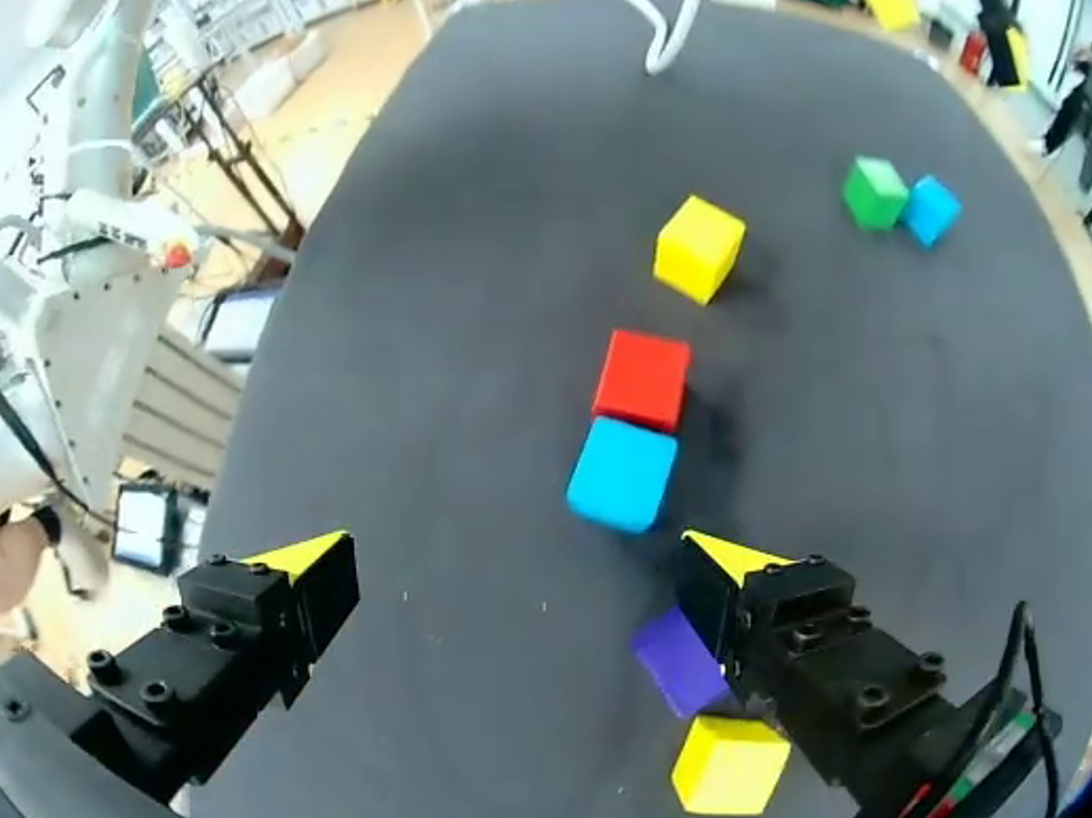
[INFO] true distance the purple cube at x=677, y=658 to the red cube at x=644, y=376: 10 centimeters.
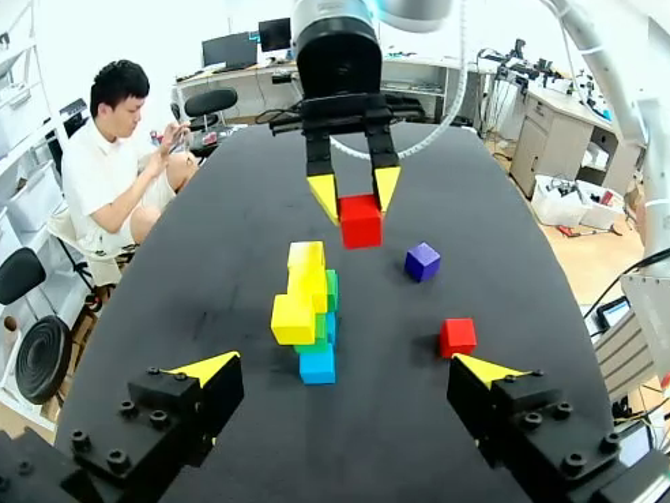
[INFO] true distance the loose red cube at x=456, y=336 to the purple cube at x=422, y=262: 10 centimeters.
